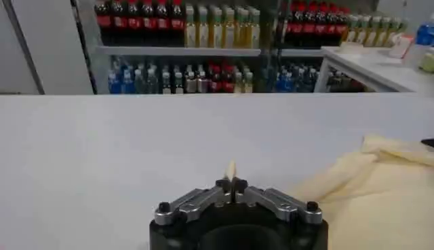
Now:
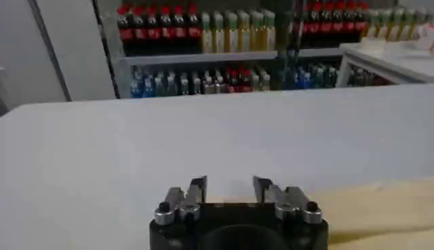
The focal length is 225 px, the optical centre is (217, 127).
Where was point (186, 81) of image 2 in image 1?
[167, 74]
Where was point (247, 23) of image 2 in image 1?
[232, 19]
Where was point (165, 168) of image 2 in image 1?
[139, 173]
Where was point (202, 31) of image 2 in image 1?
[185, 24]
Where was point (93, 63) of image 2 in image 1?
[67, 49]
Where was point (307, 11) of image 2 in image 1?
[291, 11]
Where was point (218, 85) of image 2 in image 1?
[200, 80]
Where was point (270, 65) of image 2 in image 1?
[252, 62]
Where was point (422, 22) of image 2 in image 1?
[396, 30]
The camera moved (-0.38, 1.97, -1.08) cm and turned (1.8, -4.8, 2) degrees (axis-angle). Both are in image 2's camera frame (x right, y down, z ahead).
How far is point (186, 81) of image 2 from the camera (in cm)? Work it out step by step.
In image 1: (167, 74)
Lens distortion: small
Corrected for the turn = (167, 74) rotated by (-1.8, 4.8, -2) degrees = (185, 84)
Parallax in y = 84 - 81 = 3 px, too small to triangulate
Depth by eye ≈ 132.3 cm
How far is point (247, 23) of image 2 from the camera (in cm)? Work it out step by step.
In image 1: (232, 19)
Lens distortion: small
Corrected for the turn = (232, 19) rotated by (-1.8, 4.8, -2) degrees = (247, 26)
Parallax in y = 26 - 23 = 3 px, too small to triangulate
Depth by eye ≈ 122.4 cm
